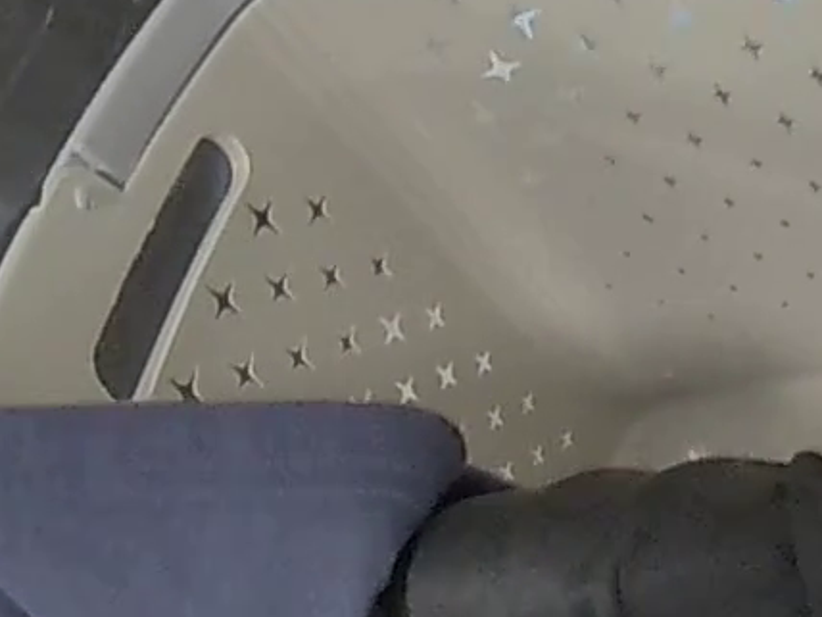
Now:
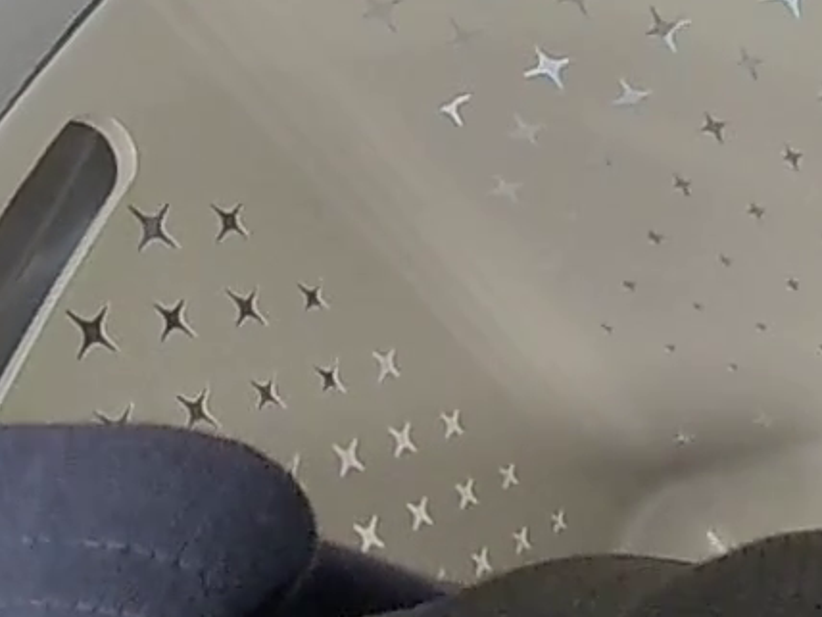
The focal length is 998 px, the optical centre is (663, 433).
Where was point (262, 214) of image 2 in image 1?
[341, 204]
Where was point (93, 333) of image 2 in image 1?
[223, 301]
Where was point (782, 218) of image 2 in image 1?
[748, 207]
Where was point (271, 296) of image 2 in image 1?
[349, 268]
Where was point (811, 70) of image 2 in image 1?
[770, 102]
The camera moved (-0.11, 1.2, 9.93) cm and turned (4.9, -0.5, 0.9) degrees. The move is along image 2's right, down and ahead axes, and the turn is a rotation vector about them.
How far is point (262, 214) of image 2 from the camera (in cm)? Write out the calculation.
Match in image 1: (341, 204)
Lens distortion: too large to triangulate
Depth ≈ 30.6 cm
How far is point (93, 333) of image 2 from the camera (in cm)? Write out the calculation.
Match in image 1: (223, 301)
Lens distortion: too large to triangulate
Depth ≈ 25.3 cm
